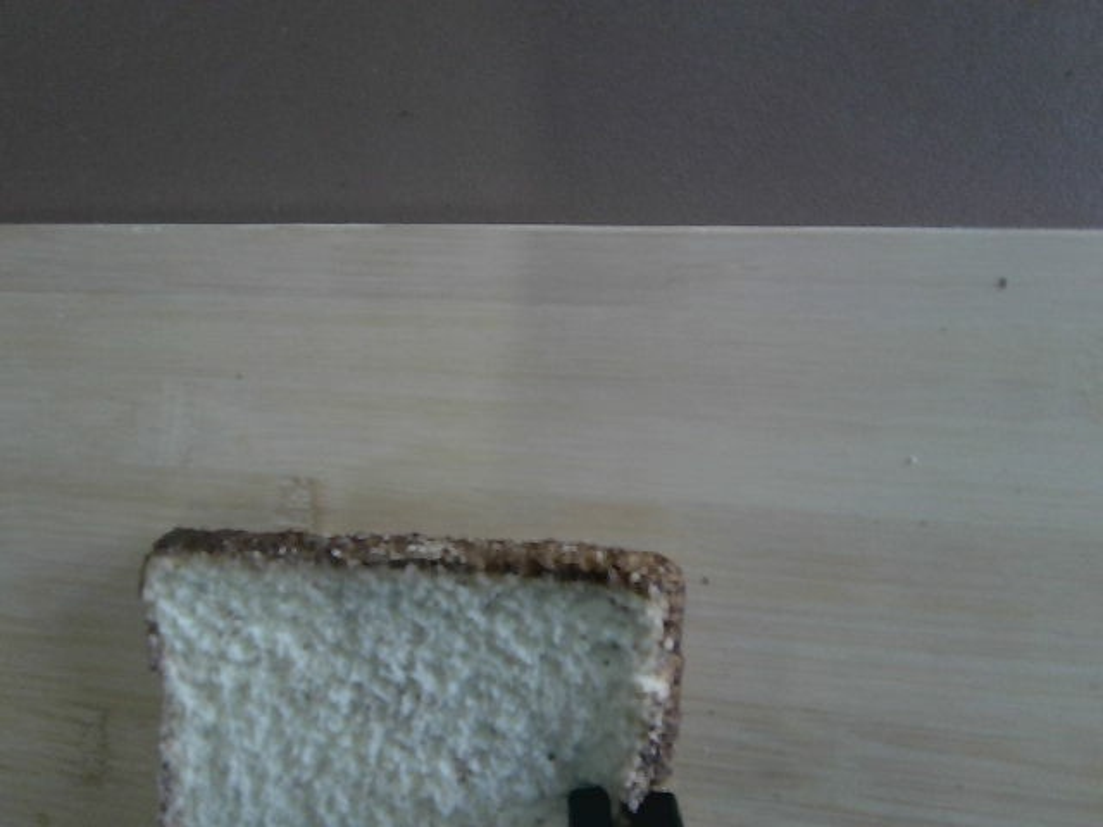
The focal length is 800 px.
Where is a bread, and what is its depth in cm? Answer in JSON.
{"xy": [362, 679], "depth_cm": 15.9}
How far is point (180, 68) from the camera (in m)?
0.191
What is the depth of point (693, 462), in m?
0.161
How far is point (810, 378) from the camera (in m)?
0.157
